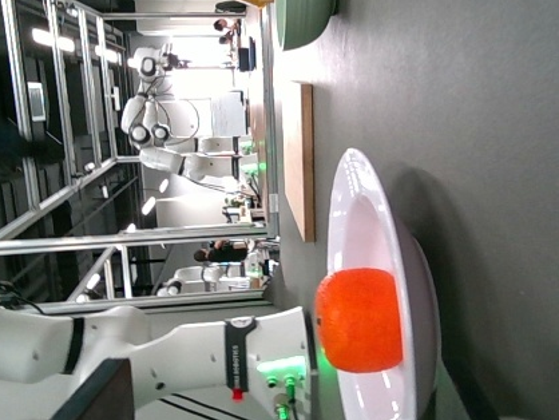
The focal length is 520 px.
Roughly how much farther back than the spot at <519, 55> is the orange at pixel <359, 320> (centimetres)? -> 12.9
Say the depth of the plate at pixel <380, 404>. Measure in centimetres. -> 35.8
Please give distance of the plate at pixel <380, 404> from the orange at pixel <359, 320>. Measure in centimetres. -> 8.1
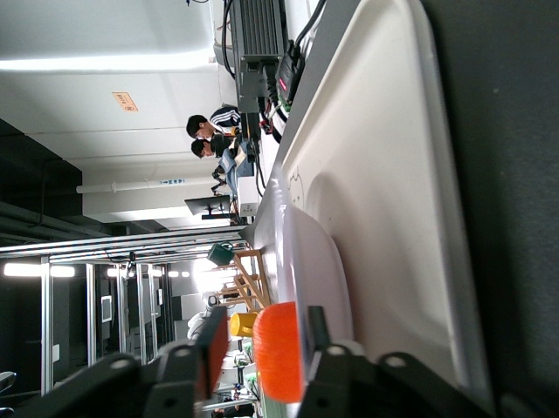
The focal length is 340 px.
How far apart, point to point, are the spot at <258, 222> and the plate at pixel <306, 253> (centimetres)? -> 84.4
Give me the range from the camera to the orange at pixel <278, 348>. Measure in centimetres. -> 21.2
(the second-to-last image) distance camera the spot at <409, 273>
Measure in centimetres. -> 25.3
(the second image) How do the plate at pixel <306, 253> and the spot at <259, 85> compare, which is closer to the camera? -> plate at pixel <306, 253>
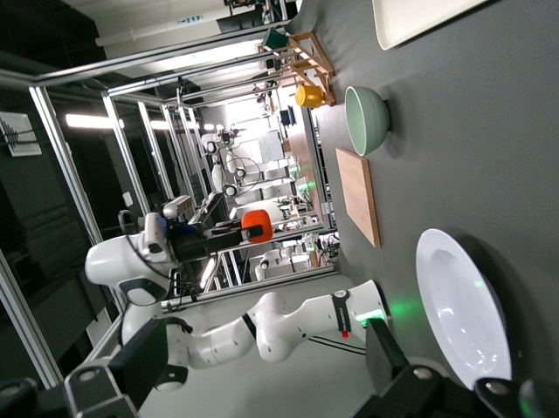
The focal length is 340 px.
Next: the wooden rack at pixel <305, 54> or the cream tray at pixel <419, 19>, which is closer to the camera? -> cream tray
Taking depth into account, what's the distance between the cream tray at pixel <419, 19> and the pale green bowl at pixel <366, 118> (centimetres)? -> 18.4
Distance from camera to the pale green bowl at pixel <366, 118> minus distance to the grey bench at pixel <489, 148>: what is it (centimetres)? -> 23.7
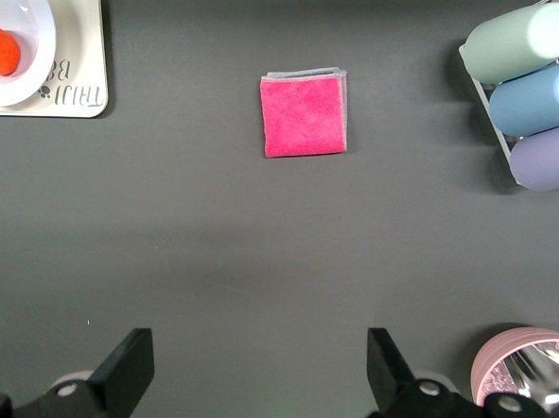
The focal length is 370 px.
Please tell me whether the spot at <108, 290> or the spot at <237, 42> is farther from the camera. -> spot at <108, 290>
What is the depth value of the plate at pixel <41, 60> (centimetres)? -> 56.1
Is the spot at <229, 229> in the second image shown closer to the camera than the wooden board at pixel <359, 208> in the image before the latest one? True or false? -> false
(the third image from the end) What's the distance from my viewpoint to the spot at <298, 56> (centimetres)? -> 34.3
